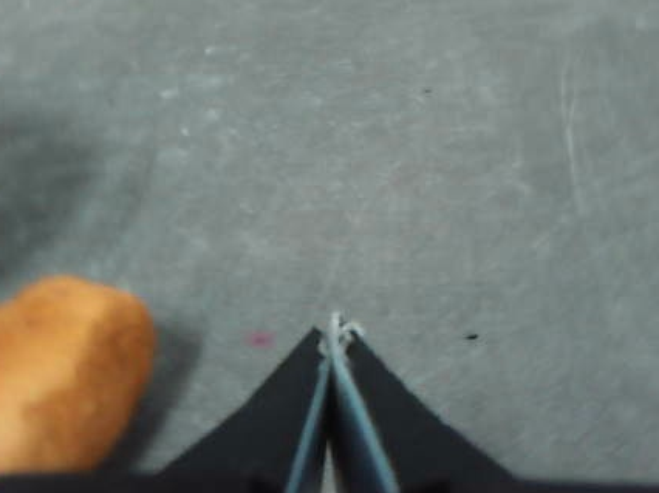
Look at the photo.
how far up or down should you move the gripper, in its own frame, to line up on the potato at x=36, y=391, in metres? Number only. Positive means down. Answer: 0.059
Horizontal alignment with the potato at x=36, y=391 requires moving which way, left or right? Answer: left
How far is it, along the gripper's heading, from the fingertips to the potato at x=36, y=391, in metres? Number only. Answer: 0.066
